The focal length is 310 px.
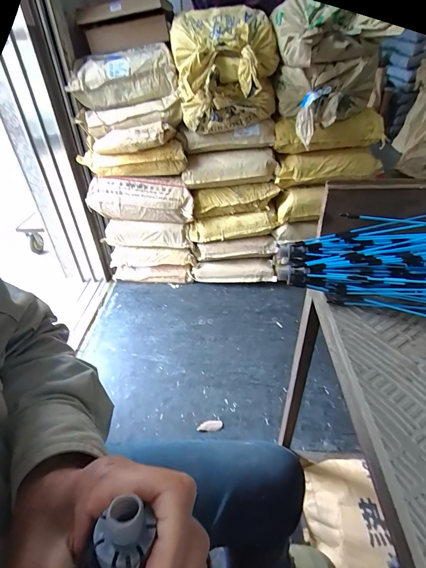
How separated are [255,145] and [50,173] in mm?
849

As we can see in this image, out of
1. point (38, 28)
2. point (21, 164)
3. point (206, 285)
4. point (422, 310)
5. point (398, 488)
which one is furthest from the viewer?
point (206, 285)

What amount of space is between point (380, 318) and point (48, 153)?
1.348 m

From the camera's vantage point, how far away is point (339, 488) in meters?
0.720

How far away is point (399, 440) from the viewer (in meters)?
0.241

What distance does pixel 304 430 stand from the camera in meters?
1.005

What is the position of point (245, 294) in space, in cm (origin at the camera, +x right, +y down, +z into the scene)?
(16.2, 5.2, 154.0)

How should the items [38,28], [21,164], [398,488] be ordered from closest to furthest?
1. [398,488]
2. [38,28]
3. [21,164]

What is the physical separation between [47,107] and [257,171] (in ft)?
2.695

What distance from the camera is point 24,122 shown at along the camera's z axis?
1.160 m

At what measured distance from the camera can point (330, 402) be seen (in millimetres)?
1086

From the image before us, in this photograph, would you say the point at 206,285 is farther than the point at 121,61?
Yes

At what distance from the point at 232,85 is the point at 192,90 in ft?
0.458

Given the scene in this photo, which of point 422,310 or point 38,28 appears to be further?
point 38,28

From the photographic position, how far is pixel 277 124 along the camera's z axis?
1.199m

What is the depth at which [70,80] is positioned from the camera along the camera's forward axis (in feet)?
3.593

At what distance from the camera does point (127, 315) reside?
1.441 m

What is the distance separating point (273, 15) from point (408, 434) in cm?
126.8

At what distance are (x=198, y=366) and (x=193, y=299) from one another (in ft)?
1.277

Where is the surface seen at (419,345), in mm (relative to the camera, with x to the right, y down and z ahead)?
(212, 63, 314)

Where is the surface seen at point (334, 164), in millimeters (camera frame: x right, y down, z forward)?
(518, -512, 1310)

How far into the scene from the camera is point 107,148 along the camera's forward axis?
121.8 cm
